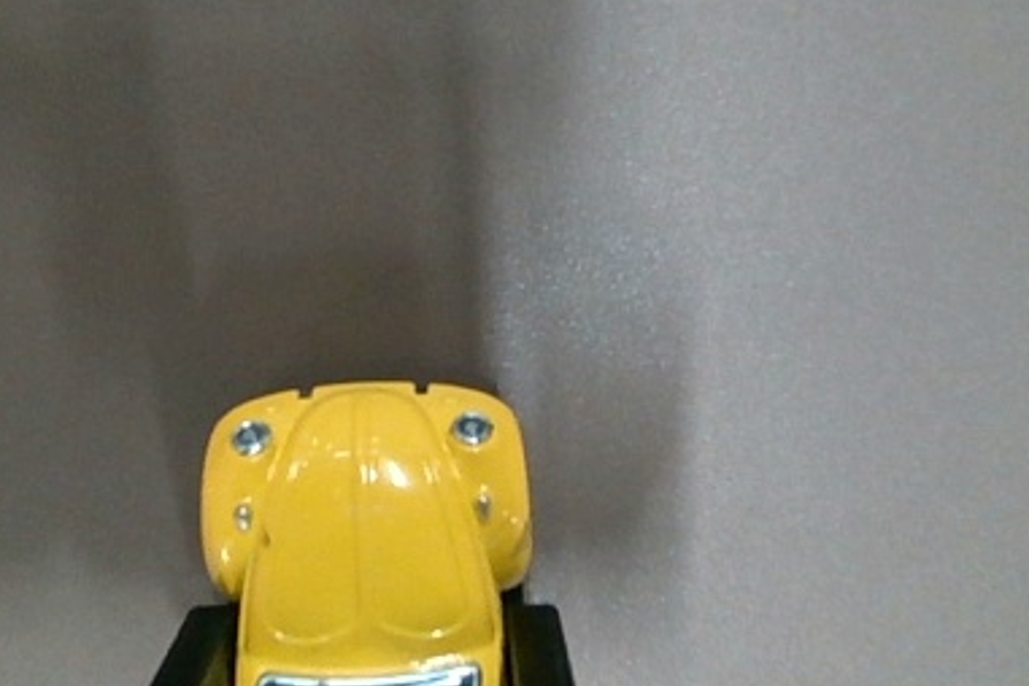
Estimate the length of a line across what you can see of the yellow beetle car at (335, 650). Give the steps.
Real size ≈ 3.3 cm
Opposite edges: (239, 650), (503, 650)
Size in pixels = 503 - 239 = 264 px
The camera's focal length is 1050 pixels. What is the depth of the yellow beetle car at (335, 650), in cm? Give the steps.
Distance = focal length · real size / size in pixels = 1050 · 3.3 / 264 = 13.1 cm
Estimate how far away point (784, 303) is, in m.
0.166
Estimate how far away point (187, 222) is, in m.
0.161
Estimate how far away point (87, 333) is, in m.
0.163
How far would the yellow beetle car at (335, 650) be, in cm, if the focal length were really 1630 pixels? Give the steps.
Distance = focal length · real size / size in pixels = 1630 · 3.3 / 264 = 20.4 cm
